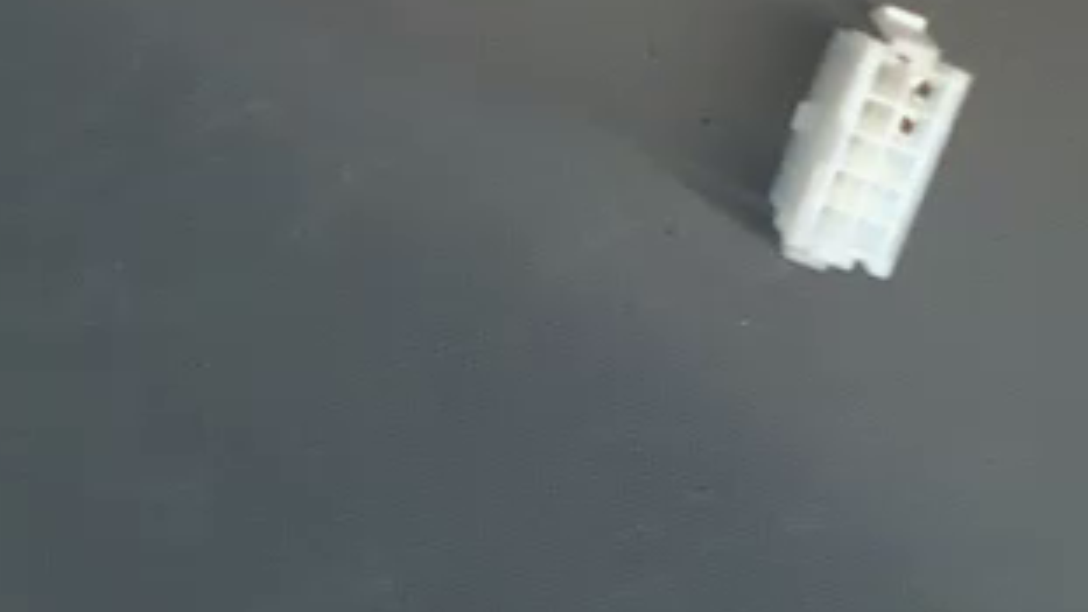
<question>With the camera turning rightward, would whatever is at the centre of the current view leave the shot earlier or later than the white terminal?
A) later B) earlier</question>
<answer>B)</answer>
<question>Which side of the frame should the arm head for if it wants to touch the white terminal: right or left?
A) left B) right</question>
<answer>B)</answer>
